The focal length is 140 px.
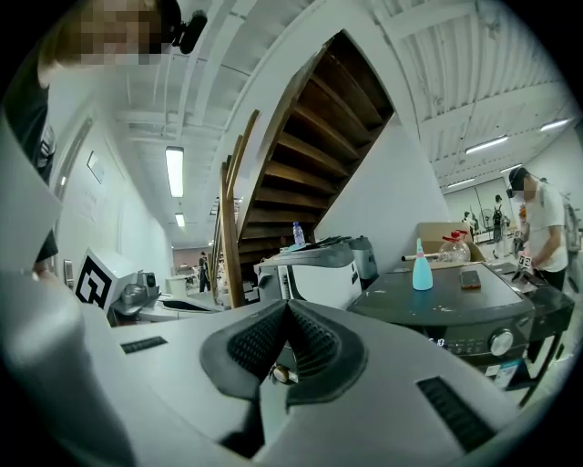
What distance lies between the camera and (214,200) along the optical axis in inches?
115.28

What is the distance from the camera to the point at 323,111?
996 millimetres

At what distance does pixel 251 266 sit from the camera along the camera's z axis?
195.7 centimetres

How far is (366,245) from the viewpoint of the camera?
4.326 ft

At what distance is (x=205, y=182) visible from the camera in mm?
2298

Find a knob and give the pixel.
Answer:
(499, 343)

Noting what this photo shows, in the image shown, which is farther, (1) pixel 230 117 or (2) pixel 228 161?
(2) pixel 228 161

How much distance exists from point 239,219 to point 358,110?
1.812 m

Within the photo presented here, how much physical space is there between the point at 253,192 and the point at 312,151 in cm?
71.2

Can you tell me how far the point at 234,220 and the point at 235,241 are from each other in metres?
0.261

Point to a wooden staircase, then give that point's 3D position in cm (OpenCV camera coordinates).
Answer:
[300, 137], at (8.6, -88.7, 115.2)

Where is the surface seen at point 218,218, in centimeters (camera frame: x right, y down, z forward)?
(-114.2, -18.8, 198.4)

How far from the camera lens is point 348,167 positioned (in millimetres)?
1712

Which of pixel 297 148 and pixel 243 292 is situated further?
pixel 243 292

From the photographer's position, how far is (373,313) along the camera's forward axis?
1.197 feet

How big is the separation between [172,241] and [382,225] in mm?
6286

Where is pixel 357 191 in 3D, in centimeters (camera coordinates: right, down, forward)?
(89.4, -53.0, 169.5)

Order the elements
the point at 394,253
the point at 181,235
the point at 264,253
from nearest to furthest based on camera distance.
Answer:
1. the point at 394,253
2. the point at 264,253
3. the point at 181,235

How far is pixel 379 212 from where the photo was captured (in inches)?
59.86
